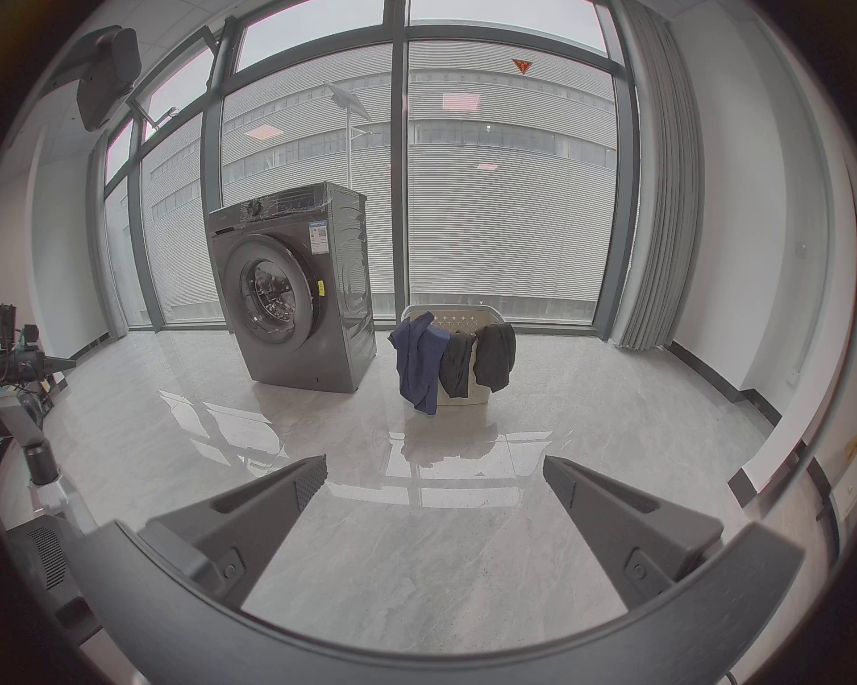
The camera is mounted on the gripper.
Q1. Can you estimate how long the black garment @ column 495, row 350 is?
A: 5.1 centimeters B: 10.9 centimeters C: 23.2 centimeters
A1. C

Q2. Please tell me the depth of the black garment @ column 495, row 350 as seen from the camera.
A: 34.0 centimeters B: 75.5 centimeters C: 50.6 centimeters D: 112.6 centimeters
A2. B

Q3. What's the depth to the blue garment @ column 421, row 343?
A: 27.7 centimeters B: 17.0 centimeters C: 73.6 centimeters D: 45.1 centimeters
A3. C

